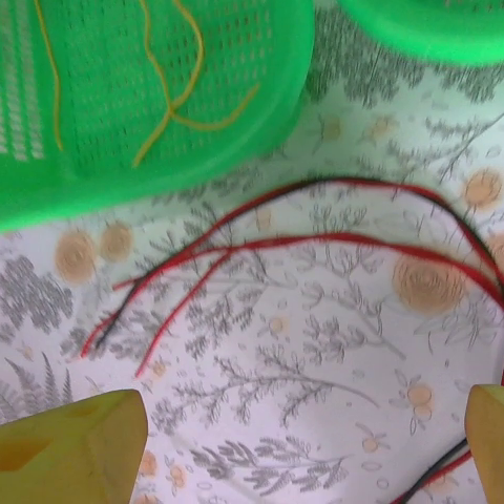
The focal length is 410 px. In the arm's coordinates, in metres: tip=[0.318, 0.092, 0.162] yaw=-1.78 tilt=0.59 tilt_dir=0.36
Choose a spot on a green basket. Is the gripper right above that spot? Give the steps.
Green basket: at (19, 181)
Spot straight below the gripper: (392, 324)
Error right in the picture ≈ -0.246 m
Error up in the picture ≈ 0.098 m
Picture right, in the arm's axes = (cos(yaw), sin(yaw)) = (cos(-1.78), sin(-1.78)) = (-0.208, -0.978)
Picture up, in the arm's axes = (-sin(yaw), cos(yaw)) = (0.978, -0.208)
Move = error right * picture right + error up * picture up = -0.246 * (-0.208, -0.978) + 0.098 * (0.978, -0.208) = (0.147, 0.220) m
Target = tip + move = (0.318, 0.092) + (0.147, 0.220) = (0.465, 0.312) m
Distance to move = sqrt(0.147^2 + 0.220^2) = 0.265 m
Lined up (within 0.02 m)? 0.265 >= 0.02, so no
